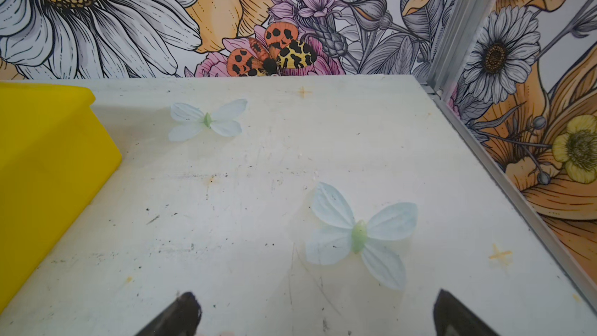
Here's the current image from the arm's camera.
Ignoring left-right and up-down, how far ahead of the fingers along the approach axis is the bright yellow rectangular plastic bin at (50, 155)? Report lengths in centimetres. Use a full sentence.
Along where the gripper points, the separation between its tips and the bright yellow rectangular plastic bin is 10.7 cm.

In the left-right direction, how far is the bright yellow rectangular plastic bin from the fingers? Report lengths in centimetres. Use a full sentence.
Seen from the wrist camera, the bright yellow rectangular plastic bin is offset from the fingertips by 20.2 cm to the left.

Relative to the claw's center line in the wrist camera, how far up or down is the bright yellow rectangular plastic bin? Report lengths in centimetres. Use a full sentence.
Relative to where the jaws point in the wrist view, the bright yellow rectangular plastic bin is 1.2 cm up.

